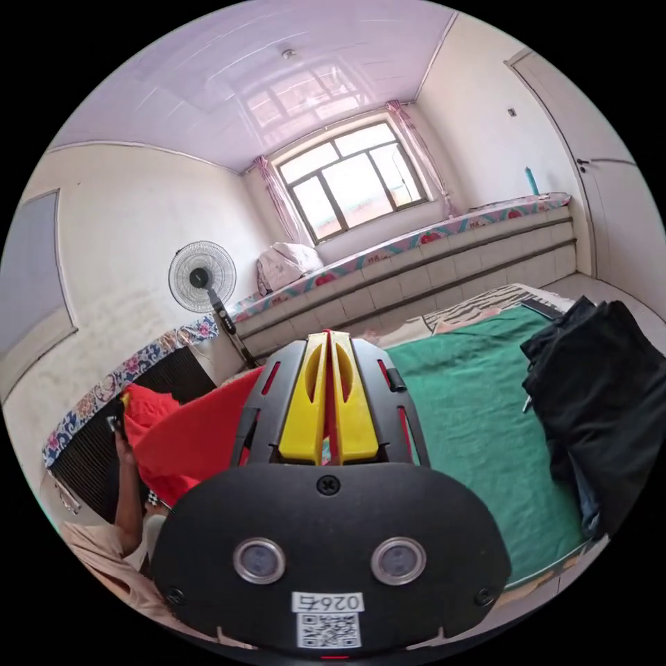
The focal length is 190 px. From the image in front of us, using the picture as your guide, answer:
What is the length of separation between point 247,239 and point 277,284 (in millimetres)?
1445

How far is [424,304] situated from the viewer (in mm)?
1980

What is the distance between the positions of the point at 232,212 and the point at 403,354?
14.594 feet

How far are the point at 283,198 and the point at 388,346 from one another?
4794 millimetres

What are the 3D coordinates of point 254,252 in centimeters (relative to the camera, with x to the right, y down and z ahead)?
(-173.0, -187.3, 378.7)

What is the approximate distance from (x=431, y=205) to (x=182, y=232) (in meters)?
5.195

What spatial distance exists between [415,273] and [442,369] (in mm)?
1390

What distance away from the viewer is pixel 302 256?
3.816 m

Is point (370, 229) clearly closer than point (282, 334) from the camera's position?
No

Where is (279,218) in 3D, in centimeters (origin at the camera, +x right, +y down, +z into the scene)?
(-139.9, -305.6, 432.9)

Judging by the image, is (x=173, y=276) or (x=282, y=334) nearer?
(x=173, y=276)

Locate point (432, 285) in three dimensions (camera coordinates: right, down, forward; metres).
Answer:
(1.057, -0.568, 1.888)

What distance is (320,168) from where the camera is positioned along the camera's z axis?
12.429 ft

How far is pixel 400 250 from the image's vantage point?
1.773 m

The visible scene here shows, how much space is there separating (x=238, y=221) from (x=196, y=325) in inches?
110.55

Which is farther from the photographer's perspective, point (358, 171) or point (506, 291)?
point (358, 171)

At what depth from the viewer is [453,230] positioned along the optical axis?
159.1 centimetres

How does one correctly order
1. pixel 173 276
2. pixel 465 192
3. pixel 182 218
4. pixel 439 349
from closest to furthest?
pixel 439 349 → pixel 173 276 → pixel 182 218 → pixel 465 192

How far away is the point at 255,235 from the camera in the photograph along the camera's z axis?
3.939 metres

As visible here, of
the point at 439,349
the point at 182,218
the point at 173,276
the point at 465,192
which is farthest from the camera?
the point at 465,192

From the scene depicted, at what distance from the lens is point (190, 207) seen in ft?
7.647

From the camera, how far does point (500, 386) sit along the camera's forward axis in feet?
1.819

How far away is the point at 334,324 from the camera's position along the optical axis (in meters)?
2.240
